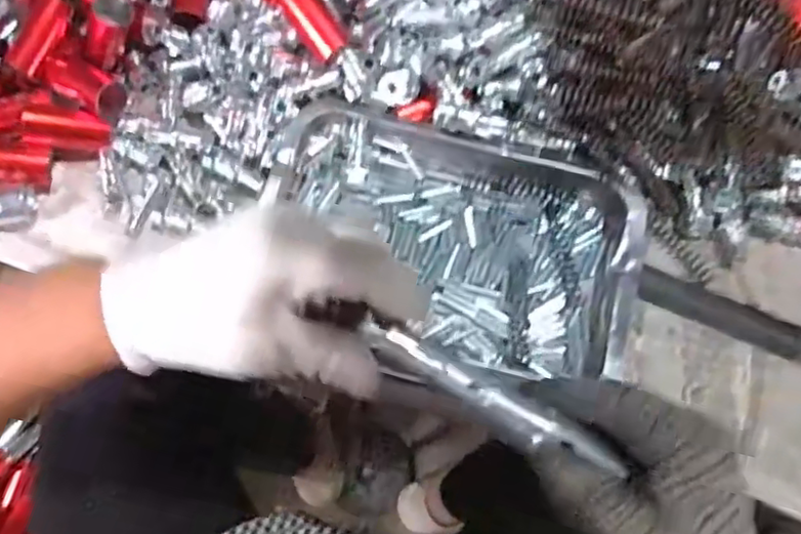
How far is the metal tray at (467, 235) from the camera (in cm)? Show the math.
Opposite edges: (265, 188), (637, 299)
Real size ≈ 27.0 cm
Size in pixels = √((637 - 265)² + (299 - 188)²) = 388 px
Focal length ≈ 640 px
Distance = focal length · real size / size in pixels = 640 · 27.0 / 388 = 44.5 cm
